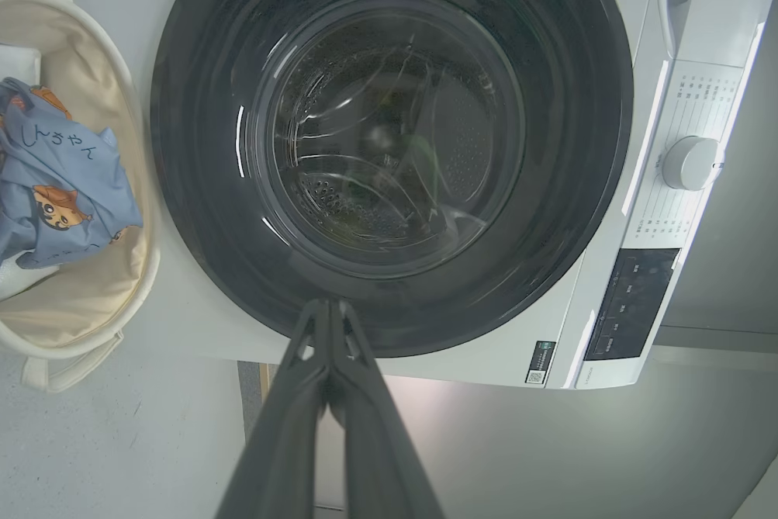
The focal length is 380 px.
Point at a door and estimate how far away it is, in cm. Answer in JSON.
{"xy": [575, 153], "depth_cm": 38.7}
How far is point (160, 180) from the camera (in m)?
0.43
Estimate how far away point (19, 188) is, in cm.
30.0
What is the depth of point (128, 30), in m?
0.41
